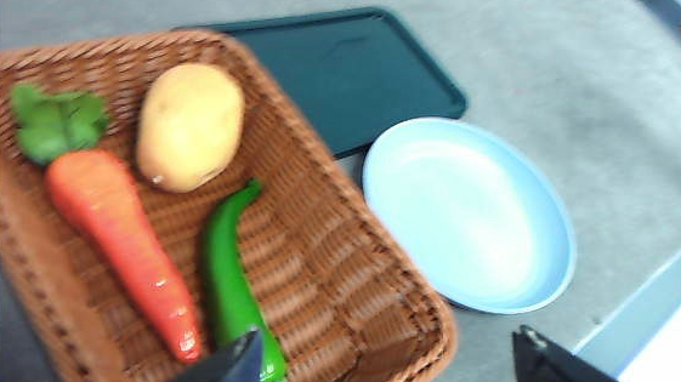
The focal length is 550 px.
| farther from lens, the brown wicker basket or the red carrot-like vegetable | The brown wicker basket. |
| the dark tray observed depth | 53 cm. |
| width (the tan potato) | 6 cm. |
